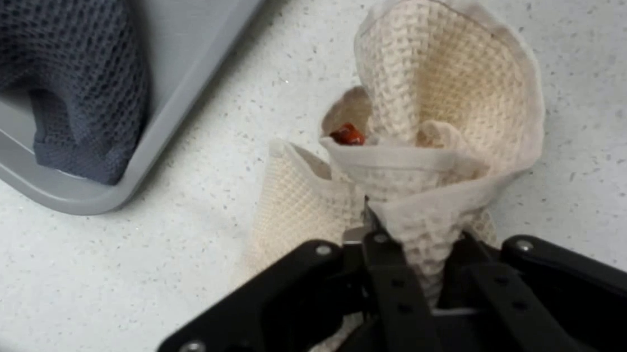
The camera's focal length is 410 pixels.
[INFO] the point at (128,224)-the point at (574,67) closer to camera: point at (574,67)
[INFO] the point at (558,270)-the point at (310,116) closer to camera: point at (558,270)
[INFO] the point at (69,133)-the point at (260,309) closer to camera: point at (260,309)
